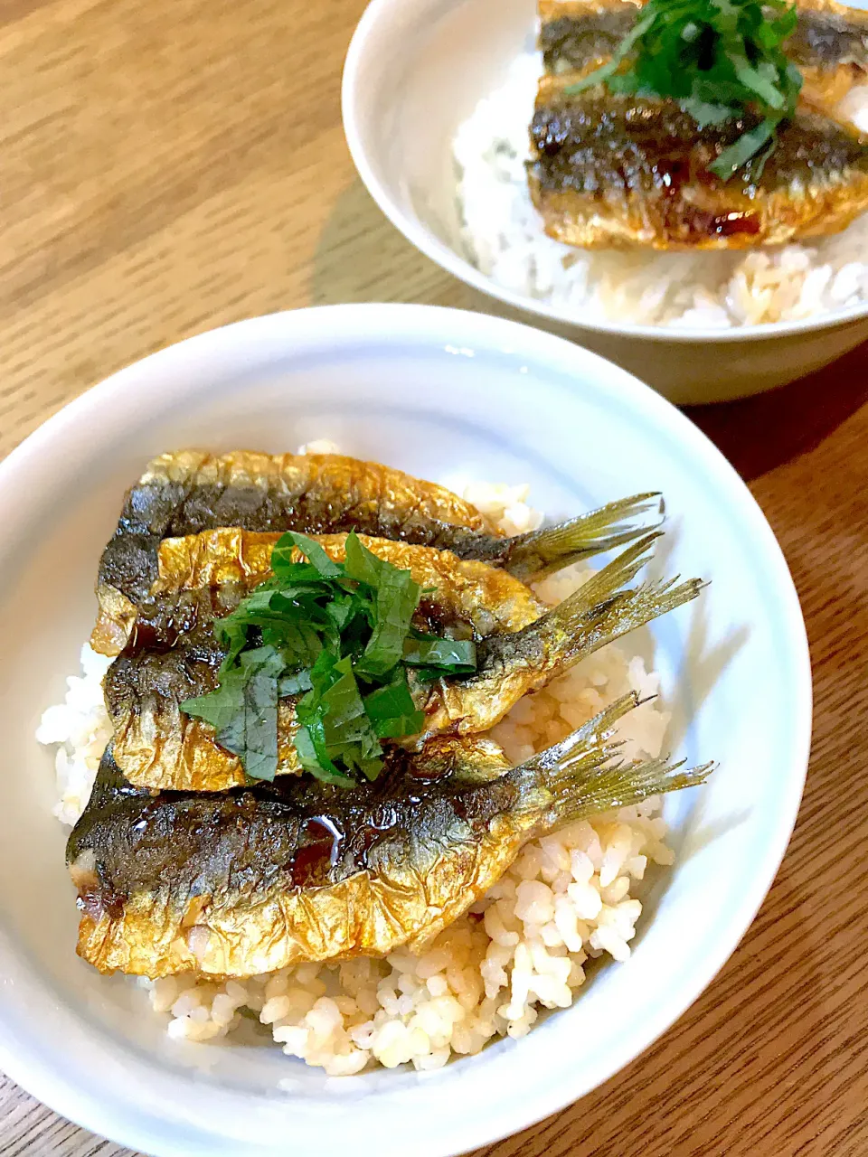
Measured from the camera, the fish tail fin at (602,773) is 0.221 meters away.
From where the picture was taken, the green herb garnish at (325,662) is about 0.229 meters away.
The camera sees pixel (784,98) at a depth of 0.299 meters.
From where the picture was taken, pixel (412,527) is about 0.264 meters away.
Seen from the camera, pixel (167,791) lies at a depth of 0.234 meters.
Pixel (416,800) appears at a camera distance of 0.228 meters.
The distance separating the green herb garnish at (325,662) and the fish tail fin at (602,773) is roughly 0.053 meters.
